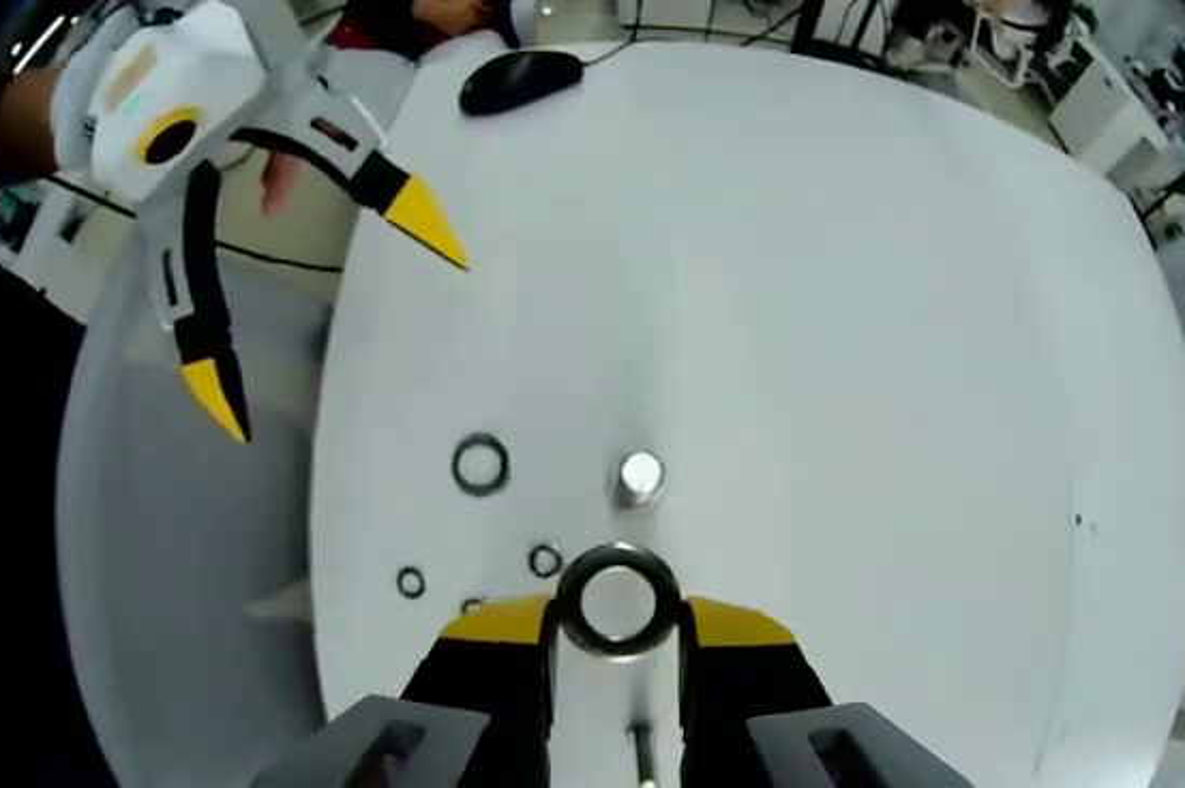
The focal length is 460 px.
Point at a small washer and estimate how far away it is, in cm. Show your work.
Position in the image: (478, 489)
Edges: (481, 433), (481, 495)
Size in pixels = 495 − 433 = 62 px
Real size ≈ 3.4 cm
Depth = focal length × real size ÷ size in pixels = 460 × 3.4 ÷ 62 = 25.2 cm
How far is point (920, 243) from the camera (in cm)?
27.3
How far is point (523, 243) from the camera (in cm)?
28.0
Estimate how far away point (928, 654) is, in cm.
19.8
